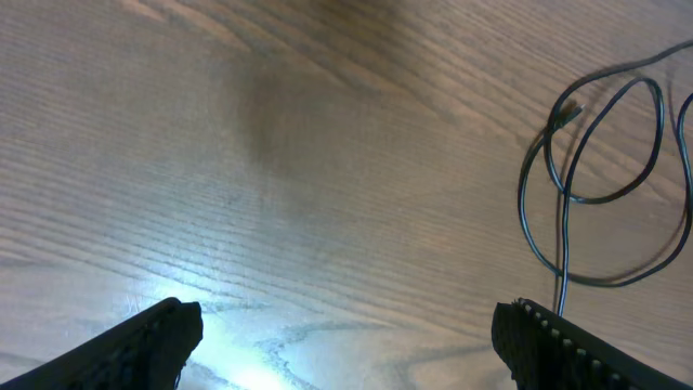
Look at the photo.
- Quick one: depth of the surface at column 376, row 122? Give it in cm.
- 28.7 cm
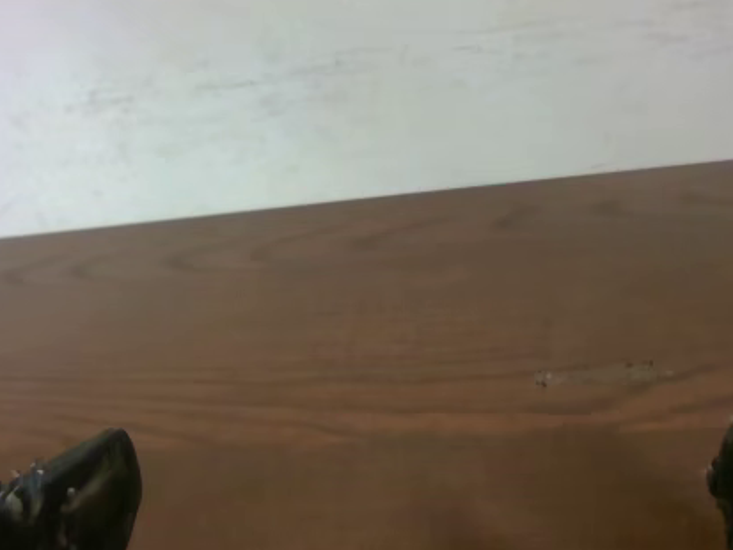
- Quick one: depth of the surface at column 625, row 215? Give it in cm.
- 48.1 cm
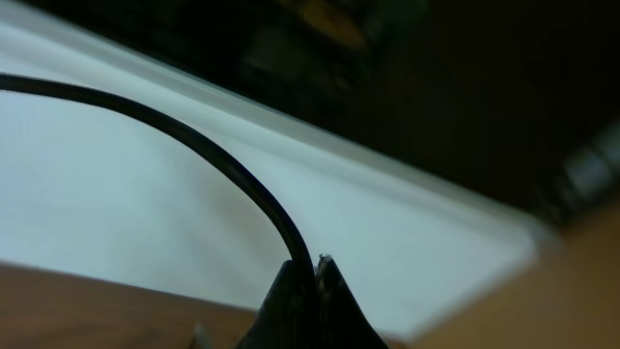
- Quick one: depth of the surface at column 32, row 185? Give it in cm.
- 37.7 cm
